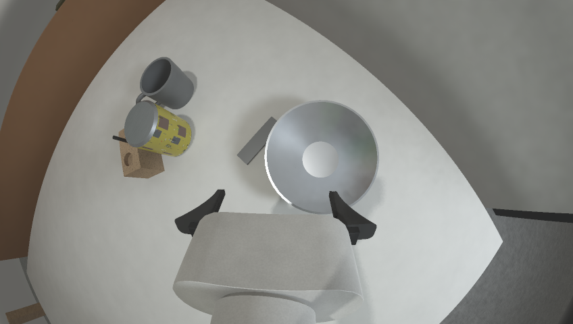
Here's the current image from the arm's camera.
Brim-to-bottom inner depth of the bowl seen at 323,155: 48 millimeters
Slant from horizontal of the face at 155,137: 89 degrees
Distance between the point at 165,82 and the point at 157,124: 85 millimeters
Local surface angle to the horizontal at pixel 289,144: 44 degrees
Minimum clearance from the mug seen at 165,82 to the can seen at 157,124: 19 millimeters
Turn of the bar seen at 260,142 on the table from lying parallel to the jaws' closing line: 49 degrees
